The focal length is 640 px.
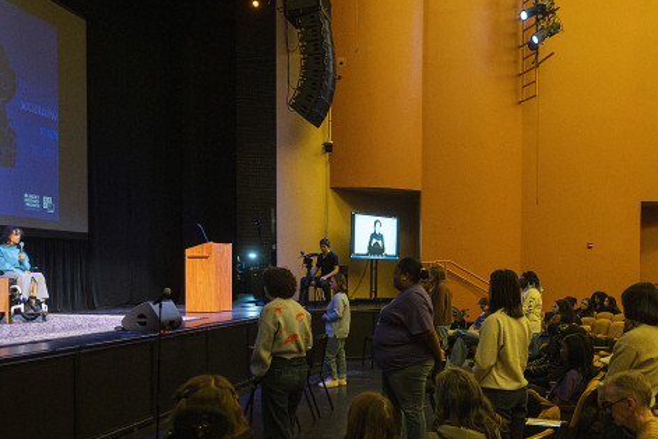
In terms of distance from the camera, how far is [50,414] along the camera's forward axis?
13.3ft

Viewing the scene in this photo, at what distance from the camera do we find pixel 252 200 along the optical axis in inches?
405

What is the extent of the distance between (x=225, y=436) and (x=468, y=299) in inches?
397

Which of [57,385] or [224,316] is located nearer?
[57,385]

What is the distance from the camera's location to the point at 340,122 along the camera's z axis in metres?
11.9

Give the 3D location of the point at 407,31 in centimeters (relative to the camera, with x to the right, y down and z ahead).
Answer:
(141, -340, 1178)

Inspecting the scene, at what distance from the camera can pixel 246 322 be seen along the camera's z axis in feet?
22.5

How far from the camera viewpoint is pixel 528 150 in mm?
11839

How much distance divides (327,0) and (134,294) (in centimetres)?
566

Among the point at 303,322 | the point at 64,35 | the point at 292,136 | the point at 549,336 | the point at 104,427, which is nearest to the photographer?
the point at 303,322

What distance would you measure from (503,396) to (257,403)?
3.51 metres

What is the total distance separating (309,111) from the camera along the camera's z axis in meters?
9.37

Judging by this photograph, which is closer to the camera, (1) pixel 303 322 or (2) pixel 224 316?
(1) pixel 303 322

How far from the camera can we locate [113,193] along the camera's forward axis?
32.8 feet

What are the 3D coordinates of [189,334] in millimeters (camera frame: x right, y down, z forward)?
(-1266, 1049, 5667)

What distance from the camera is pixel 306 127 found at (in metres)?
11.5

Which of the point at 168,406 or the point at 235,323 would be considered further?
the point at 235,323

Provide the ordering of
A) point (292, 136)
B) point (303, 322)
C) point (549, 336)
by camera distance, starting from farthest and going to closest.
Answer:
point (292, 136) → point (549, 336) → point (303, 322)

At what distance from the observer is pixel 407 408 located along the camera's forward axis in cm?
398

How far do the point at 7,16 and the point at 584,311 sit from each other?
8.47 metres

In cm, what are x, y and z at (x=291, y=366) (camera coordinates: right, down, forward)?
(-23, 88, 371)

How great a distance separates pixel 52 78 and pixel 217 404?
24.6 ft

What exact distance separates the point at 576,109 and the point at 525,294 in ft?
19.5
